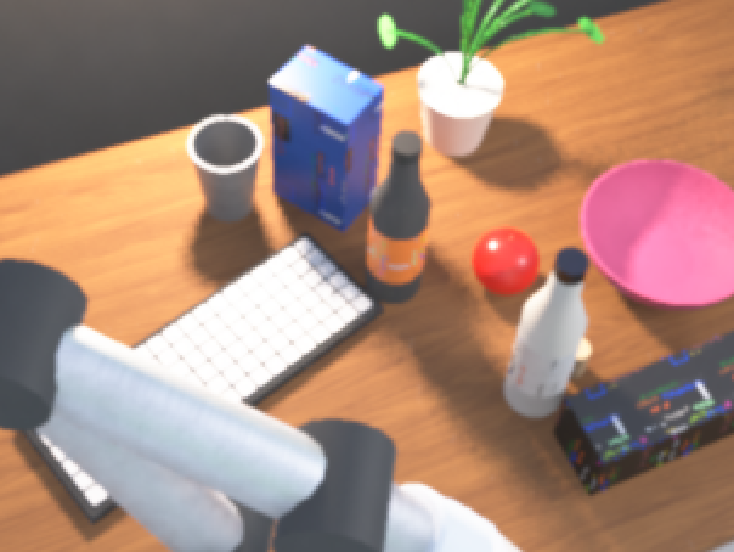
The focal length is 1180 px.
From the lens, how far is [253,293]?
124.6cm

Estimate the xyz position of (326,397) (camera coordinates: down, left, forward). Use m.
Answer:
(0.121, 0.040, 1.200)

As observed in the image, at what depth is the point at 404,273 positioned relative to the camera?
4.000ft

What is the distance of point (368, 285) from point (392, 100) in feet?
0.919

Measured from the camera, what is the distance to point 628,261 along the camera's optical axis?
51.35 inches

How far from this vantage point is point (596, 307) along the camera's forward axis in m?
1.273

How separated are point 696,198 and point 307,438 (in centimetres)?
74.4

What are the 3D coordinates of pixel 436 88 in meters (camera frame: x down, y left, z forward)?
(-0.213, -0.079, 1.327)

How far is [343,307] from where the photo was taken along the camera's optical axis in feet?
4.069

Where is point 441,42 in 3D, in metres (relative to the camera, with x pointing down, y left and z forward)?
(-0.348, -0.110, 1.729)

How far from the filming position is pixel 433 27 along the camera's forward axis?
1.697 metres

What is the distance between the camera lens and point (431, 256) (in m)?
1.302

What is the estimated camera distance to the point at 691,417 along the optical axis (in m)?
1.119

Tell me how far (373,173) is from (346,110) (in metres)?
0.138

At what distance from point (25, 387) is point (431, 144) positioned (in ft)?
2.653

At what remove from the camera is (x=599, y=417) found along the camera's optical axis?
43.91 inches
